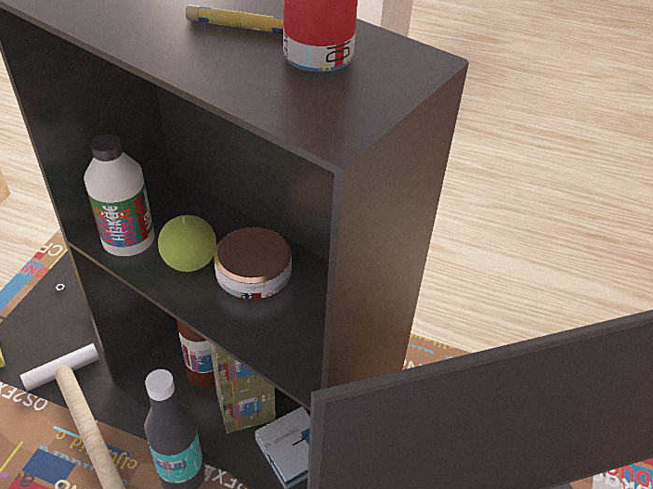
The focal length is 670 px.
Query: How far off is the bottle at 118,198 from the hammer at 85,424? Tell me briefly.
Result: Around 0.388 m.
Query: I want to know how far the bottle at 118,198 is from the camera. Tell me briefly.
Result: It's about 0.702 m away.
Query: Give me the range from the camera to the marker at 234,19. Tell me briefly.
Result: Estimated at 0.528 m.
